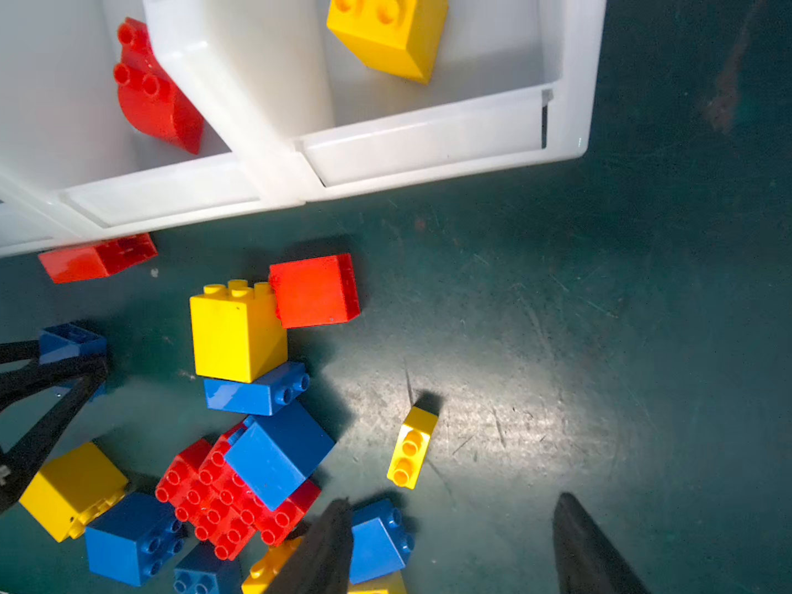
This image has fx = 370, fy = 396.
Question: In the camera view, does sliding the yellow brick located at (79,484) toward the blue cube located at (381,539) mean moving it right or left?
Answer: right

Question: A cursor meant for the blue brick located at (134,536) was placed on the blue cube located at (381,539) by mistake. Which direction, as seen in this photo, corrects it: left or right?
Answer: left

Question: Moving sideways, through which edge could the yellow brick located at (79,484) leave the frame only after the longer trip: left or right?
Answer: right

